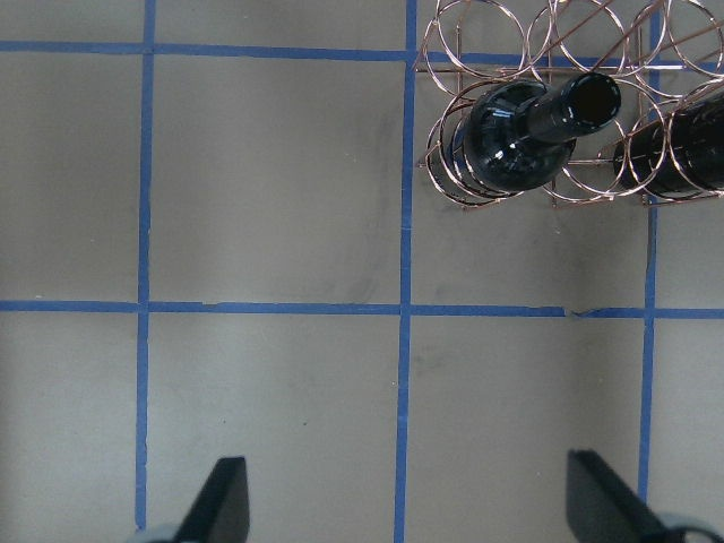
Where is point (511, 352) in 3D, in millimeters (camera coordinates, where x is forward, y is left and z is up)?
(504, -138, -81)

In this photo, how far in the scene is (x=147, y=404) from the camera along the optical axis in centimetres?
49.2

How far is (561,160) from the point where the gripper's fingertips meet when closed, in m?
0.24

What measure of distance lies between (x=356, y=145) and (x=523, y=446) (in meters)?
0.33

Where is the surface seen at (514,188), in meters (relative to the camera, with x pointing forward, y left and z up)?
(0.345, -0.096, 0.053)

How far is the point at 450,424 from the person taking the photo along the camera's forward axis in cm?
50.4

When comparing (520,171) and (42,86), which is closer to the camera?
(520,171)

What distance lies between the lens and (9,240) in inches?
19.00

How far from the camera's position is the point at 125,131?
0.48 meters

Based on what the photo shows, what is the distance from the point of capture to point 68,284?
1.594 ft

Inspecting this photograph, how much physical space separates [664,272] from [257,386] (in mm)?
408

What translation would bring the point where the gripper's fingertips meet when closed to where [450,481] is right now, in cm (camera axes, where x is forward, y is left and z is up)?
(34.6, -6.9, -14.6)

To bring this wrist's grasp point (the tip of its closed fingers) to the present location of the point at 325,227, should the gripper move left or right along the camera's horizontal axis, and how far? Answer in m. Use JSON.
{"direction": "left", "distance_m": 0.052}

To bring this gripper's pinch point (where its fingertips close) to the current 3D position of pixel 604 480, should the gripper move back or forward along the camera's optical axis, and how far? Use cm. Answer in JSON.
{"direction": "back", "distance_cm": 3.4}

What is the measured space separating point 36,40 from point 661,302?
640 millimetres

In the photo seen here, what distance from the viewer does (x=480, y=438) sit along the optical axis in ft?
1.66

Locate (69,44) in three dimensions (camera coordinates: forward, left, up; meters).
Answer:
(0.480, 0.276, 0.206)

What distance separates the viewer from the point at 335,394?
0.50m

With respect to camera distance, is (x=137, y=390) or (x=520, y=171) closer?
(x=520, y=171)

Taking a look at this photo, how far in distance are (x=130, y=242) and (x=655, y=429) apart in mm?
536

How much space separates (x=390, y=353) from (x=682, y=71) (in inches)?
15.41

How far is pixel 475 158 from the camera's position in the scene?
1.129ft

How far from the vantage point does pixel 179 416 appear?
493mm

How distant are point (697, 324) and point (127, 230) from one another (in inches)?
21.85
